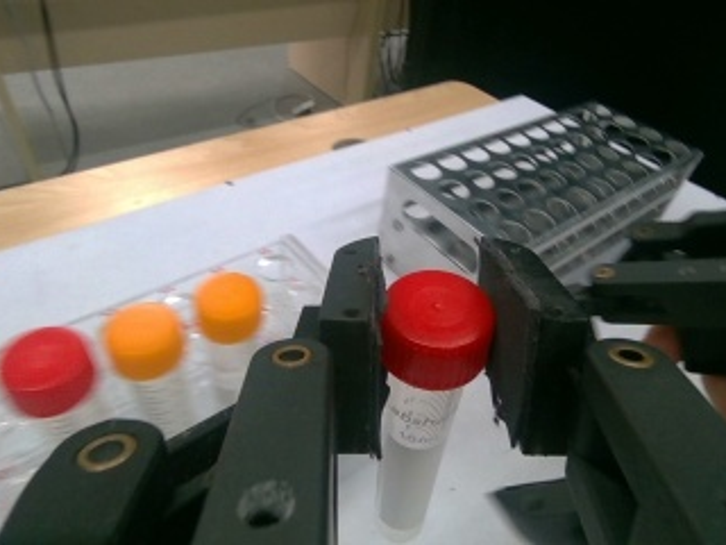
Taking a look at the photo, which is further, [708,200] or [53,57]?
[53,57]

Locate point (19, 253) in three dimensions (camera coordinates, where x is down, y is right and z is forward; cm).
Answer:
(-1.2, -22.0, 32.1)

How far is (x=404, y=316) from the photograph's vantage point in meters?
0.10

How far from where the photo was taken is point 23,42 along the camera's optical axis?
1.21m

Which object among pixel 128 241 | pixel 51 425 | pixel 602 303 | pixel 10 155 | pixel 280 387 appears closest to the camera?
pixel 280 387

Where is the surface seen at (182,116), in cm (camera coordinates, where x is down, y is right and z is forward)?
(-59.1, -68.3, 189.1)

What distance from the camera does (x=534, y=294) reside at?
85 mm

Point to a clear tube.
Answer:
(411,453)

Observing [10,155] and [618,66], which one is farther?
[10,155]

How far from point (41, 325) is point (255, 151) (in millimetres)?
260

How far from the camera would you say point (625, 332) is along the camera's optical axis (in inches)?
12.83

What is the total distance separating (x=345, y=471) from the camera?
9.43 inches

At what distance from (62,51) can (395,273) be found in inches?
52.30

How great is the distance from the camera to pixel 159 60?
7.366ft

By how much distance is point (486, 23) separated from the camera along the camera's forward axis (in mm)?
1306

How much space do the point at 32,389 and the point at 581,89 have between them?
4.118 ft

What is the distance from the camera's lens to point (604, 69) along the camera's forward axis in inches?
42.03

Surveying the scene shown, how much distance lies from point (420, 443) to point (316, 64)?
2.18 m
